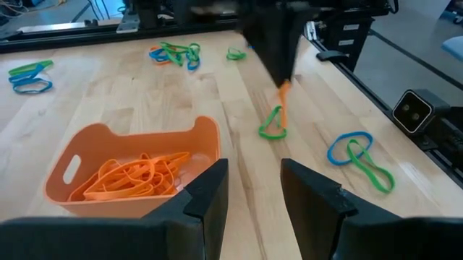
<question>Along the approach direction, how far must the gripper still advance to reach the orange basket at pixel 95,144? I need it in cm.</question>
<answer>14.4 cm.</answer>
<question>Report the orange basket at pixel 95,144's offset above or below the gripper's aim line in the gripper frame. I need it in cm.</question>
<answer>4.7 cm down.</answer>
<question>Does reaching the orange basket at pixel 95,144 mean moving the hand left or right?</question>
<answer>Left.</answer>
